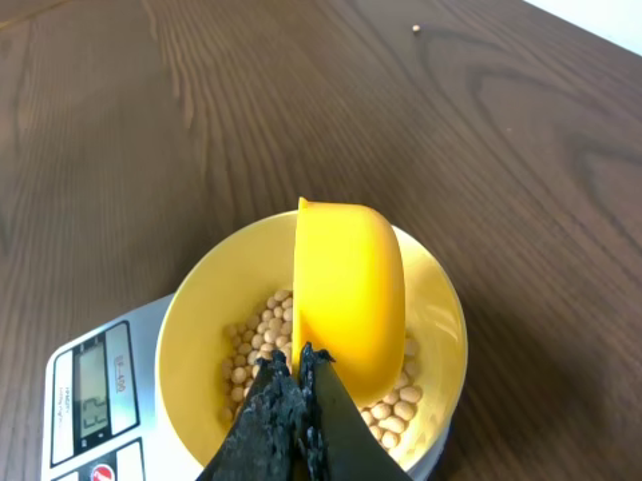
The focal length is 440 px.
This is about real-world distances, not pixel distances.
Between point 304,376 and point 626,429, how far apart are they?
0.19 m

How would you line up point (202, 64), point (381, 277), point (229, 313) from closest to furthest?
point (381, 277) < point (229, 313) < point (202, 64)

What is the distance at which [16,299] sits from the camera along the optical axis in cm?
31.1

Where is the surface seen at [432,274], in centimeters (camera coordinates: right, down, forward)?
(4.2, 1.3, 17.2)

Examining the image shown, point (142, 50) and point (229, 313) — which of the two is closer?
point (229, 313)

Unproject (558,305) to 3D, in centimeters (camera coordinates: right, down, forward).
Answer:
(12.7, 3.5, 24.6)

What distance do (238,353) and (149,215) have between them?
0.612ft

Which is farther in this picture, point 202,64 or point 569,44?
point 202,64

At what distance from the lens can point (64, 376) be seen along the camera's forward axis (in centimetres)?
24.6

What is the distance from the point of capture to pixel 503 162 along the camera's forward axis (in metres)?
0.32

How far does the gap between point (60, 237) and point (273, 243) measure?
0.24 metres

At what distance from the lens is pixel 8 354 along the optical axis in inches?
11.09

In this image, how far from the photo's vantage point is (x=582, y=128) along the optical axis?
32.3 cm

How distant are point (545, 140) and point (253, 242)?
0.24 metres

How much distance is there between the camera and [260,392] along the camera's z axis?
78mm

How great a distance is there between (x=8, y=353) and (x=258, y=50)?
1.246ft

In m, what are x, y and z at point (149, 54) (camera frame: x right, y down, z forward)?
(-0.216, -0.234, 0.523)

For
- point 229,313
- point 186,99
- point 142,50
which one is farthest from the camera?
point 142,50

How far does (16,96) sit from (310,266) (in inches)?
23.40

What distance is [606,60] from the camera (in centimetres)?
36.3

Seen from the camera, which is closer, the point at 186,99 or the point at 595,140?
the point at 595,140

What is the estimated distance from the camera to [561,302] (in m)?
0.25

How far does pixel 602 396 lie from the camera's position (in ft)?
0.71
